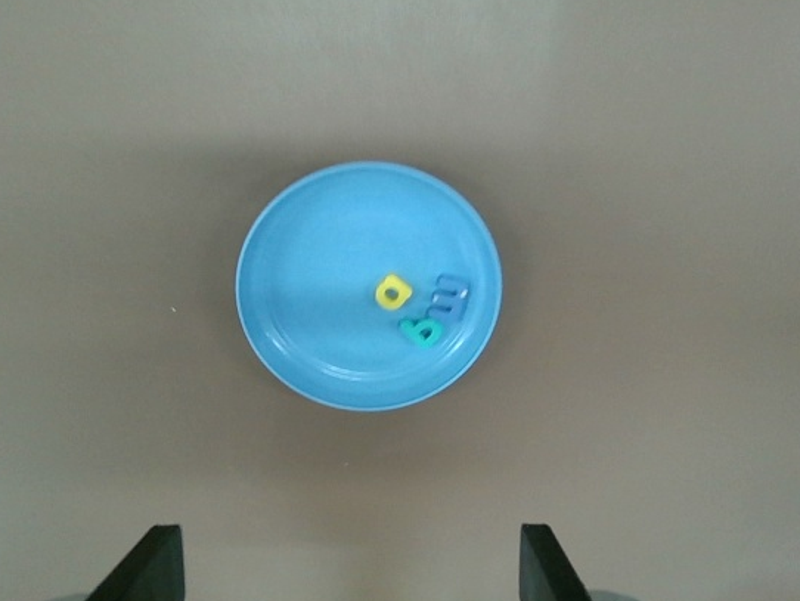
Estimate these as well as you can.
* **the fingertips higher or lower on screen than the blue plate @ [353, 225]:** lower
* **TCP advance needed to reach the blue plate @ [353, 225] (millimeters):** 271
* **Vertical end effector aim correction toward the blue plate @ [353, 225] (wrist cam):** up
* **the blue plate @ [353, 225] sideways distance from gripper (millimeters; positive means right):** -17
